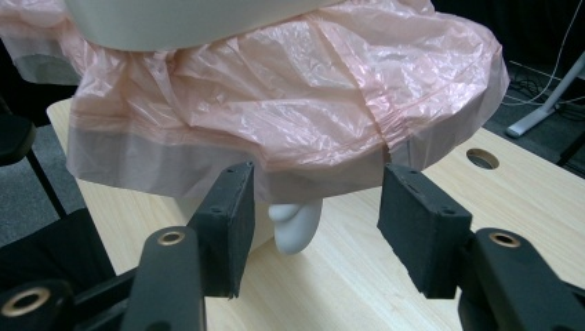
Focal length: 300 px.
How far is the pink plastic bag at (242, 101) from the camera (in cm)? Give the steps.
Actual size ≈ 18.2 cm
Opposite edges: (72, 101), (500, 101)
Size in the image = 500 - 72 = 428 px
Depth = focal length × actual size / size in the image = 300 × 18.2 / 428 = 12.8 cm
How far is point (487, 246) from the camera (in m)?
0.06
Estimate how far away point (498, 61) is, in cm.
13.8
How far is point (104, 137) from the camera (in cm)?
12.6
